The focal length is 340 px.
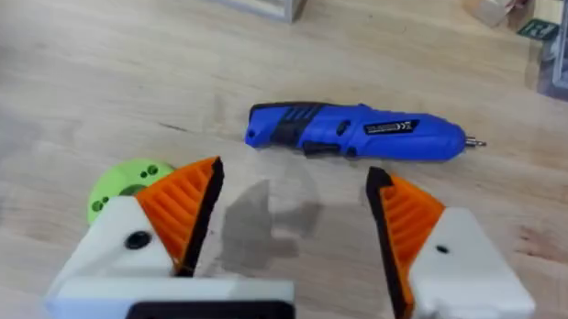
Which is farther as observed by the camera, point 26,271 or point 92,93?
point 92,93

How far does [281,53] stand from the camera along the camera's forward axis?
14.32 inches

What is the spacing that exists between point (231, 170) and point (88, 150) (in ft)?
0.478

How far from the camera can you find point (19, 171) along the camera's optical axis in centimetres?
33.4

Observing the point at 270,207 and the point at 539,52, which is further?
the point at 539,52

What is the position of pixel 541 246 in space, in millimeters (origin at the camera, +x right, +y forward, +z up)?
(245, 317, -83)

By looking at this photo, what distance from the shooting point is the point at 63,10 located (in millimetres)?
377

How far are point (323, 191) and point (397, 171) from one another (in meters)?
0.077

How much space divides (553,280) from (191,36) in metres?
0.436

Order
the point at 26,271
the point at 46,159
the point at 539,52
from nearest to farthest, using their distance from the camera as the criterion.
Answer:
the point at 26,271, the point at 46,159, the point at 539,52

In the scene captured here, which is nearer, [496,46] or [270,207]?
[270,207]

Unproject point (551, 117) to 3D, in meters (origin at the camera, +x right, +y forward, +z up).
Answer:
(0.280, 0.345, 0.044)

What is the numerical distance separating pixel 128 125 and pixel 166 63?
7.7 centimetres

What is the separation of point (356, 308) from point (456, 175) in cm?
16.2

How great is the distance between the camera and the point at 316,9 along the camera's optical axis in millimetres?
376

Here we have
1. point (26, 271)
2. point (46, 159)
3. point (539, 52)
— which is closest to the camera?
point (26, 271)

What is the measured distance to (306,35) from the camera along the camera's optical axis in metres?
0.369

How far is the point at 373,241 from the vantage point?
31.8cm

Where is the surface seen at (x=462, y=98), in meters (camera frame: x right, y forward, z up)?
(0.189, 0.351, 0.065)

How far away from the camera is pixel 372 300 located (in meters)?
0.307

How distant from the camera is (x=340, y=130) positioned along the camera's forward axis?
30.0 cm

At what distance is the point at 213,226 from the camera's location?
32.2 cm

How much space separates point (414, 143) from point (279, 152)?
127 millimetres
